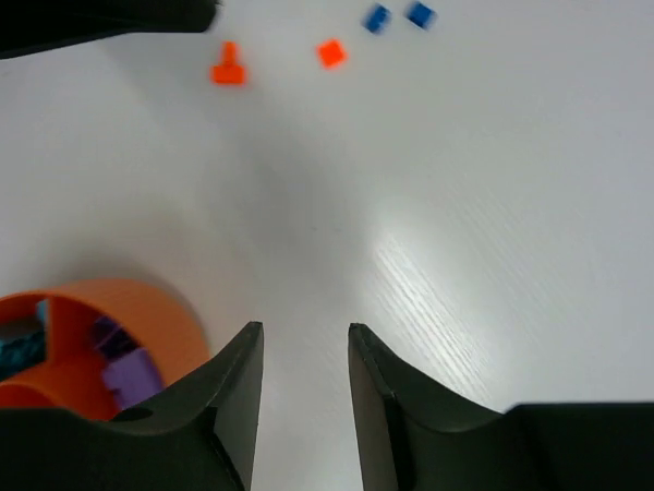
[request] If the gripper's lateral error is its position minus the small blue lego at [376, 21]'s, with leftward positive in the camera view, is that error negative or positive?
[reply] positive
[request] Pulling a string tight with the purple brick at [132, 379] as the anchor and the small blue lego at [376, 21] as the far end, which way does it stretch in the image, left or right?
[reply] right
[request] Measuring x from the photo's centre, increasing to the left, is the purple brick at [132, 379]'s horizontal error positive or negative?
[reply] positive
